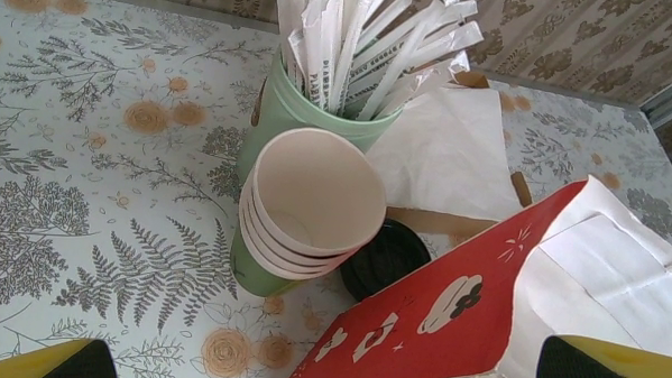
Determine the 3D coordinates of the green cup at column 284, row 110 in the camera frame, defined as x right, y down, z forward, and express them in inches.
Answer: (-0.9, -2.5, 12.7)
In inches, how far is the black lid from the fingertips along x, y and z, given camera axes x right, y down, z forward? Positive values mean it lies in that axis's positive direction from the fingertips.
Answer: (3.1, 0.8, 13.5)
